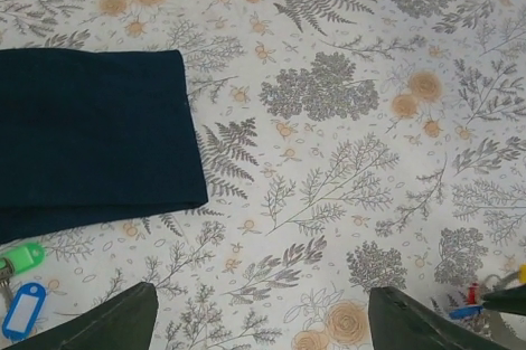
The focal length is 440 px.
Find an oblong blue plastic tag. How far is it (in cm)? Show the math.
Pixel: (24, 312)
Opposite edges: (12, 339), (36, 283)
Apparent size = √((36 - 12)² + (339 - 283)²) = 61 px
Actual size ≈ 4.7 cm
Distance = focal length · actual size / apparent size = 440 · 4.7 / 61 = 33.9 cm
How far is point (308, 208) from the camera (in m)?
0.423
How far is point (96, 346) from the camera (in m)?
0.099
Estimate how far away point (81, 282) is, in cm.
36.9
